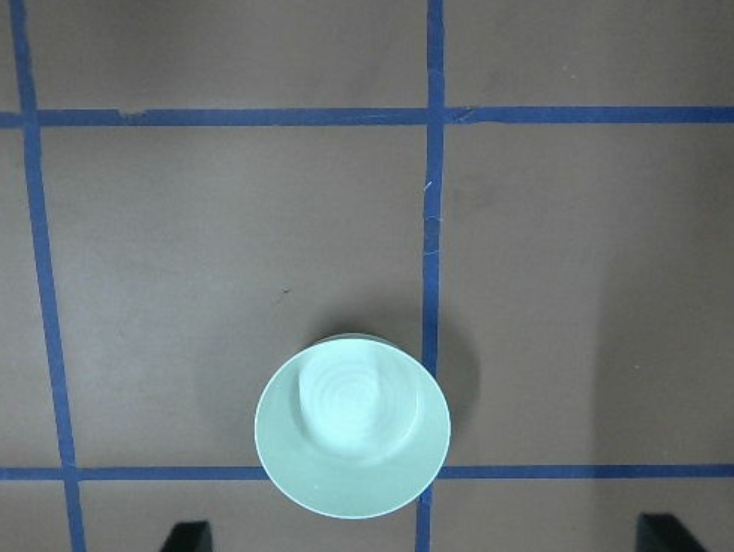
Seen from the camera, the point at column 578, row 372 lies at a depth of 18 in.
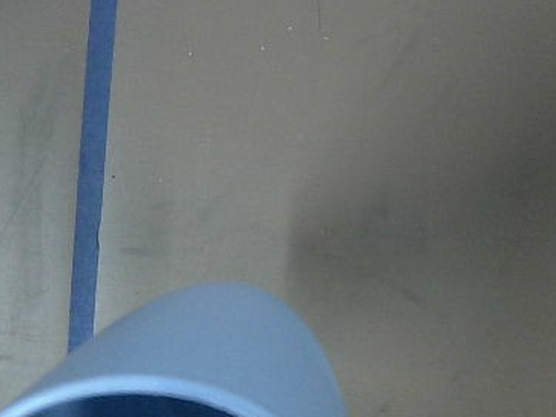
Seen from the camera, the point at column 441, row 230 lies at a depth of 11 in.
